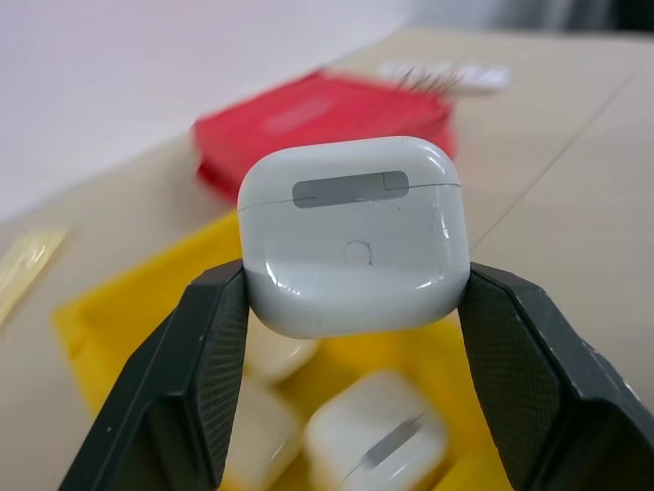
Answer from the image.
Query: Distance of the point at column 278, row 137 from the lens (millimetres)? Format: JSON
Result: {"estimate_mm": 401}
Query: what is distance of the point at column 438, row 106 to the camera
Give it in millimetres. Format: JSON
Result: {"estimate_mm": 402}
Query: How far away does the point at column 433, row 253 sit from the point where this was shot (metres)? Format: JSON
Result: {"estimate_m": 0.089}
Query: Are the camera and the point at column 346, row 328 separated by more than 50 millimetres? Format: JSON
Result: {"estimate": true}
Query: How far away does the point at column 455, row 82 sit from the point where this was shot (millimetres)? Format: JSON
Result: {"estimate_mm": 561}
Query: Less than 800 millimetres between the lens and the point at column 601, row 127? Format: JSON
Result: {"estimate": true}
